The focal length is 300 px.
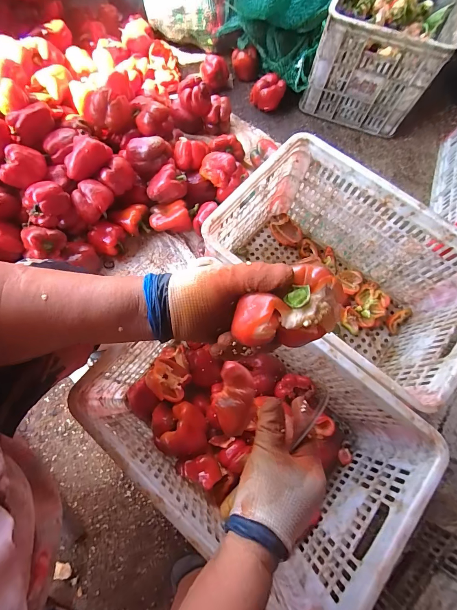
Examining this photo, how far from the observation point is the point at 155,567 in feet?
2.145

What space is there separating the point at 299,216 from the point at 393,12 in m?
0.704

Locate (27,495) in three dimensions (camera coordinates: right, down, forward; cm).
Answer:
(-20.7, 19.3, 30.0)

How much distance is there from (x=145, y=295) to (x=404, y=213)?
0.616m

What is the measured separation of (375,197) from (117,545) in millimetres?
940

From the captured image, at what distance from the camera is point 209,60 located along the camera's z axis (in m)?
1.024

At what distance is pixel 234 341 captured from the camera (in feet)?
0.949

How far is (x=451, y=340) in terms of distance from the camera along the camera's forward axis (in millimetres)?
623

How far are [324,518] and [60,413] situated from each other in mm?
628

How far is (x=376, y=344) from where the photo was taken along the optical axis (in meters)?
0.839

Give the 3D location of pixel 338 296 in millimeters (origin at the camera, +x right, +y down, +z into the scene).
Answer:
(93, -8, 269)

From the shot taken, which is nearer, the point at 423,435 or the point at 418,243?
the point at 423,435

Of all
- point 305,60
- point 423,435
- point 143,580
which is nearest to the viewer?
point 423,435

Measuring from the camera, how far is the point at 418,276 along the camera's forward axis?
76.9cm

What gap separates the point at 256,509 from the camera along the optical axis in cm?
26.9

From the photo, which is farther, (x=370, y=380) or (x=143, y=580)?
(x=143, y=580)

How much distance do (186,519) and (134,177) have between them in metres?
0.790

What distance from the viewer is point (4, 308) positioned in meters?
0.258

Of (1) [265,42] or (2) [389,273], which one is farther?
(1) [265,42]

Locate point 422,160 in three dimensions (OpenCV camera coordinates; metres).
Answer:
(0.639, -0.484, 1.050)

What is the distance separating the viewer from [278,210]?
0.902 metres

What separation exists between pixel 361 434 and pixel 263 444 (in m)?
0.516

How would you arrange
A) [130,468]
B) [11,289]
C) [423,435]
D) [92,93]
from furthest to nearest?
1. [92,93]
2. [423,435]
3. [130,468]
4. [11,289]
